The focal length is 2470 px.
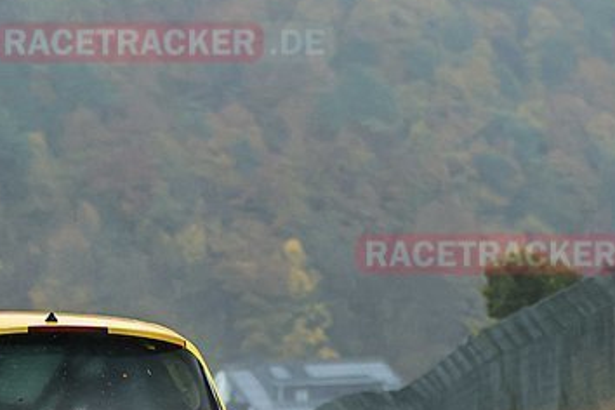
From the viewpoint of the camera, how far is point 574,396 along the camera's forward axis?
30480mm

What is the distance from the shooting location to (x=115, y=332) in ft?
38.0

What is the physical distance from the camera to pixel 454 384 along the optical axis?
3661cm

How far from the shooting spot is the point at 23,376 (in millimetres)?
11406

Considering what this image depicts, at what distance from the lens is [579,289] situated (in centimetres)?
3008

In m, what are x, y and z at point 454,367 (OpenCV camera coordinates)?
(2.17, 2.40, 36.71)

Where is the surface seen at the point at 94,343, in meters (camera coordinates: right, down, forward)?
(-1.00, 0.65, 11.54)

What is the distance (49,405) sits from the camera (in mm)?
11261

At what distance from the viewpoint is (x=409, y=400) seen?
4019cm

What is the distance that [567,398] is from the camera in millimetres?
30757

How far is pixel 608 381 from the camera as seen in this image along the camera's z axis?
29.3m

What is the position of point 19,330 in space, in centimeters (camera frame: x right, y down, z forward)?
(-134, 58, 1144)
